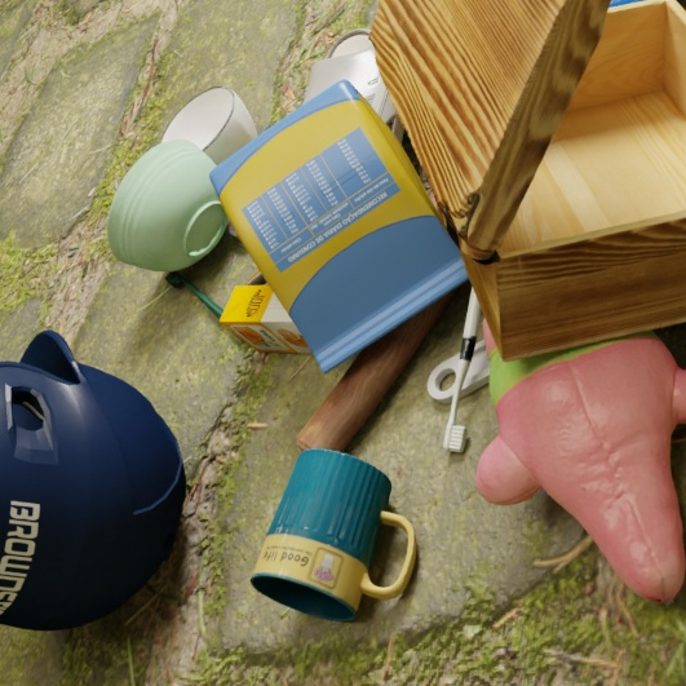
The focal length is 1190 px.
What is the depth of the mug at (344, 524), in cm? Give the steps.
Endpoints: (371, 464), (308, 615)
True span ≈ 12.5 cm
Apparent span = √((371 - 308)² + (615 - 464)²) = 164 px
Distance = focal length × true span / apparent span = 1190 × 12.5 / 164 = 90.7 cm
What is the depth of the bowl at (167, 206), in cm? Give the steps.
Endpoints: (167, 140), (167, 272)
True span ≈ 14.2 cm
Apparent span = 272 - 140 = 132 px
Distance = focal length × true span / apparent span = 1190 × 14.2 / 132 = 128.0 cm
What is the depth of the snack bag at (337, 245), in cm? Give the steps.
Endpoints: (270, 126), (396, 328)
True span ≈ 20.5 cm
Apparent span = √((396 - 270)² + (328 - 126)²) = 238 px
Distance = focal length × true span / apparent span = 1190 × 20.5 / 238 = 102.5 cm
